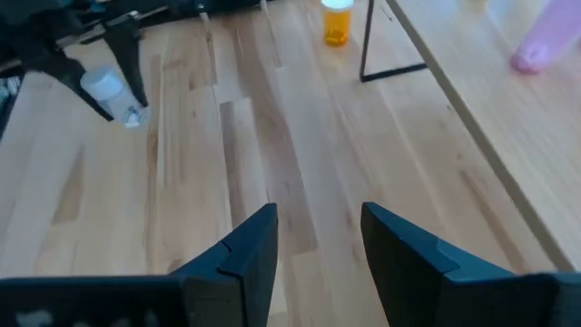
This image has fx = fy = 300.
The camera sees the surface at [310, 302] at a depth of 283 millimetres.
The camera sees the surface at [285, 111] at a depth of 403 millimetres.
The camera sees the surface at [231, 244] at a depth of 72 millimetres.
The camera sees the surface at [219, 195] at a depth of 347 millimetres.
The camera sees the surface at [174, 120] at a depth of 410 millimetres.
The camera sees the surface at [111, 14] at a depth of 268 millimetres.
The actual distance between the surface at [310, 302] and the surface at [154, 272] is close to 165 millimetres.
